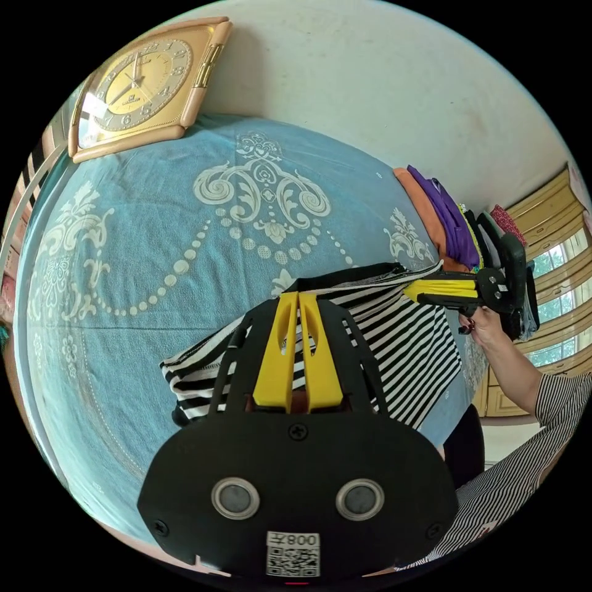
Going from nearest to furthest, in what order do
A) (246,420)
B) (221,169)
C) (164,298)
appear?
1. (246,420)
2. (164,298)
3. (221,169)

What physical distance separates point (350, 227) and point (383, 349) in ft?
0.97

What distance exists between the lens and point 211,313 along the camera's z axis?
23.7cm

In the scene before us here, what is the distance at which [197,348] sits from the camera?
20.7cm

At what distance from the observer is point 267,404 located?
6.1cm

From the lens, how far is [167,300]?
0.703 ft

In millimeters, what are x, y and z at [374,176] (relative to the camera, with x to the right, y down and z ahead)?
(304, -498, 538)

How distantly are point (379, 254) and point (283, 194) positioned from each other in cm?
28.2

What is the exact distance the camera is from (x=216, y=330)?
23.3cm

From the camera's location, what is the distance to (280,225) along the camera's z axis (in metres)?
0.32

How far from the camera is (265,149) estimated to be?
35.8cm

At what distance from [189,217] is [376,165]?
2.574 feet

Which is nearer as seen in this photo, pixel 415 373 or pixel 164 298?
pixel 164 298

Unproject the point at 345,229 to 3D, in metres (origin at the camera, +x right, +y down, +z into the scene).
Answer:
(0.116, -0.176, 0.389)

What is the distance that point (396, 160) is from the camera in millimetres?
619

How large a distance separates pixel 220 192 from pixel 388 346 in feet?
1.55

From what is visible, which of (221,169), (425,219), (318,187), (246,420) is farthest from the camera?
(425,219)

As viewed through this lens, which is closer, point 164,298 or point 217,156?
point 164,298

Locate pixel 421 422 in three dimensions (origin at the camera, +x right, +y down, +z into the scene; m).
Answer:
(0.323, 0.314, 0.315)

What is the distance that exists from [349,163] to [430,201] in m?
0.40

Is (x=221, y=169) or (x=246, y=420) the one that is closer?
(x=246, y=420)

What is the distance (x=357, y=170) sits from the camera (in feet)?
1.64

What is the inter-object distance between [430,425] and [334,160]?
909mm
